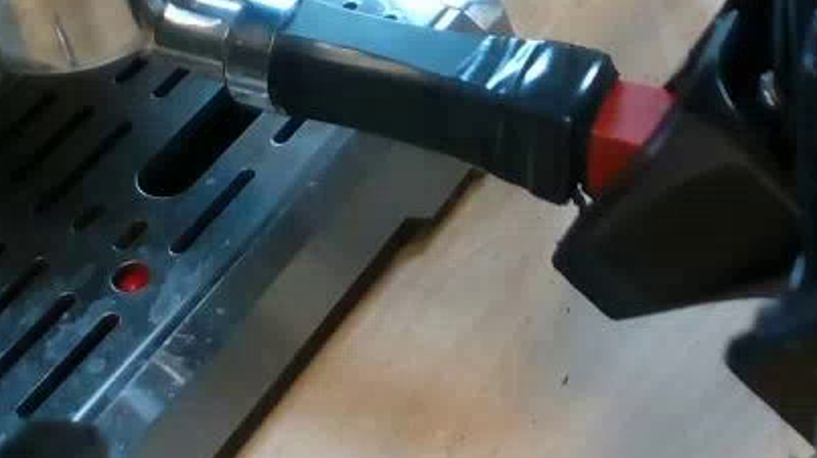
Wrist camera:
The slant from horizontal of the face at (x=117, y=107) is 1 deg.
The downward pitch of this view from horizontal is 48 deg.
